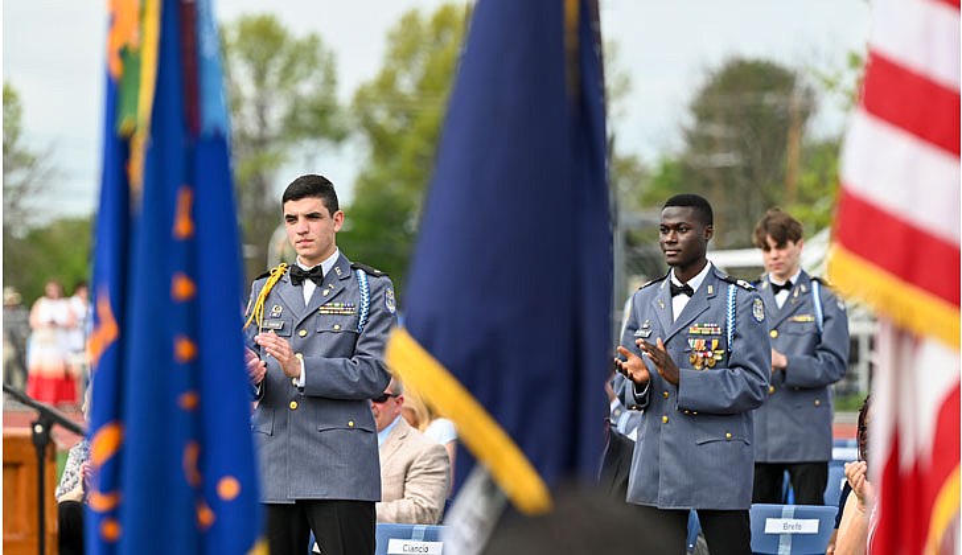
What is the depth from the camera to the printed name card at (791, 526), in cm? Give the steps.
Edges: (764, 526), (818, 526)
Physical size parallel to the image plane ≈ 25.8 cm
Size in the image = 818 − 764 = 54 px
Focal length ≈ 3100 px
Depth = focal length × physical size ÷ size in the image = 3100 × 25.8 ÷ 54 = 1481.1 cm
